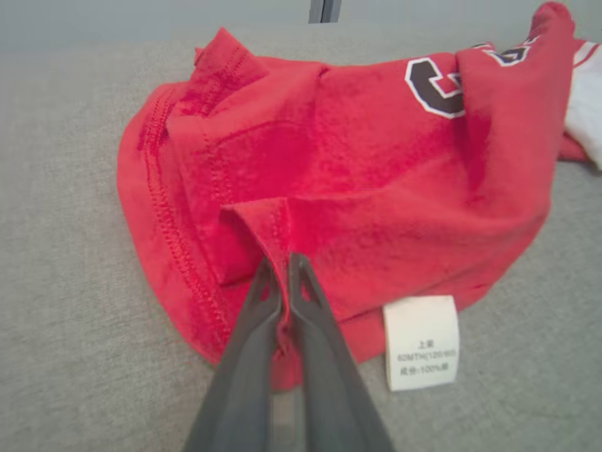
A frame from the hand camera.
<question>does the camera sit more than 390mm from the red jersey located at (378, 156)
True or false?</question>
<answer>False</answer>
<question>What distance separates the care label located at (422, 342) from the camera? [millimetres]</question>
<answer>109mm</answer>
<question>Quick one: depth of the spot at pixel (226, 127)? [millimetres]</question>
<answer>128mm</answer>
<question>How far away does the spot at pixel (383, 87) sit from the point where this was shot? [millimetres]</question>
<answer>174mm</answer>
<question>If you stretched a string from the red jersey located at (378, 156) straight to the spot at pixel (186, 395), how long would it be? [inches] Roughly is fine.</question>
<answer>5in</answer>
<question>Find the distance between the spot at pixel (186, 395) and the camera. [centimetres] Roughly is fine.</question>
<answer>10cm</answer>
